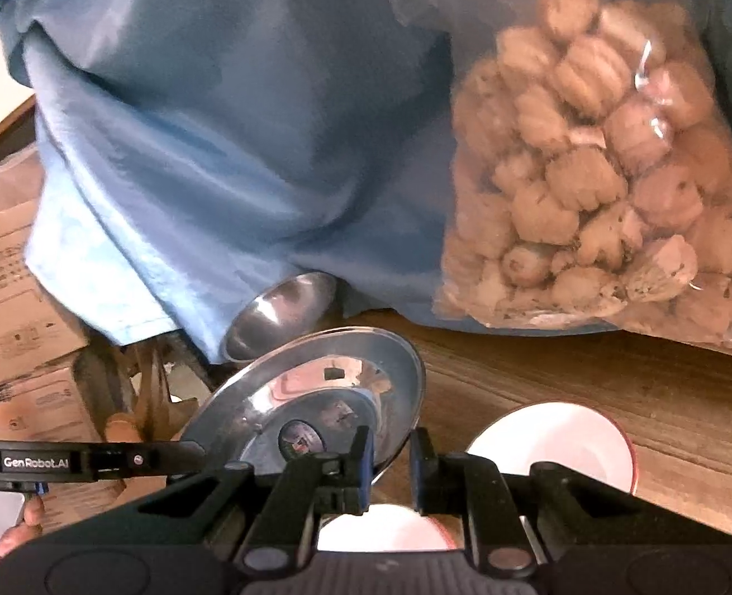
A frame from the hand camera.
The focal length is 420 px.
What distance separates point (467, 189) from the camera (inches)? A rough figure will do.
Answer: 7 in
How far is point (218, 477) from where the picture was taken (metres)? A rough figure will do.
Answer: 0.08 m
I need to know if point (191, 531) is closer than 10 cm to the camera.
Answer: Yes
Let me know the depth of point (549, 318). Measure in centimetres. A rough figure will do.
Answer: 17 cm
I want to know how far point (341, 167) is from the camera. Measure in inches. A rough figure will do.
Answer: 13 in
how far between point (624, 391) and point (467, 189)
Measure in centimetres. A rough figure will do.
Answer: 16 cm
